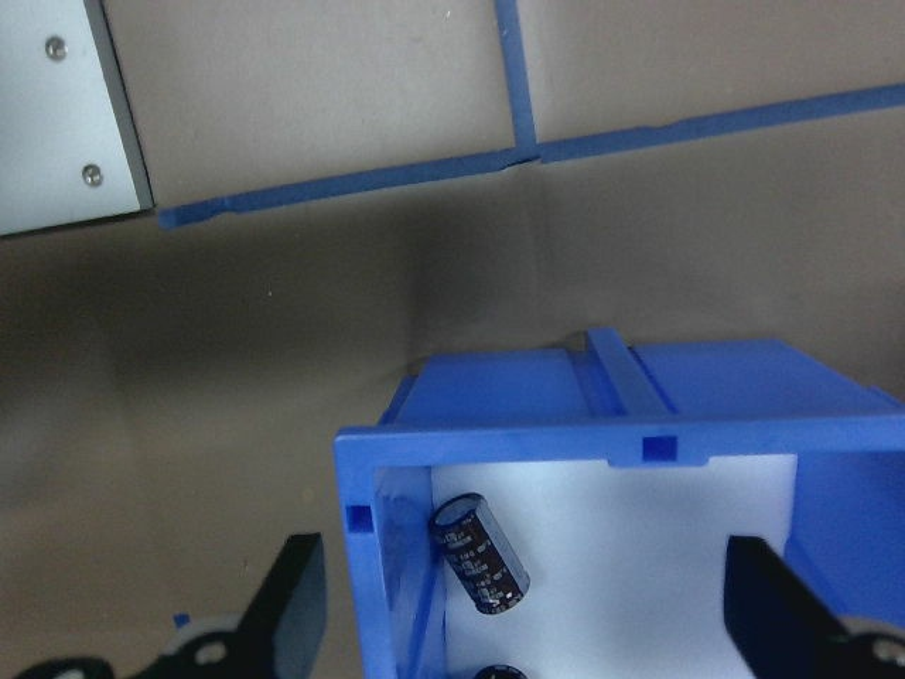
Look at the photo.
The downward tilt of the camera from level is 76 degrees.
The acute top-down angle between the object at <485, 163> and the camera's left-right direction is 10 degrees.
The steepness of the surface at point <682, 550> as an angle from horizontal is 1 degree.
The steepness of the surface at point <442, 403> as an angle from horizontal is 88 degrees.
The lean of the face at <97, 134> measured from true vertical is 88 degrees.
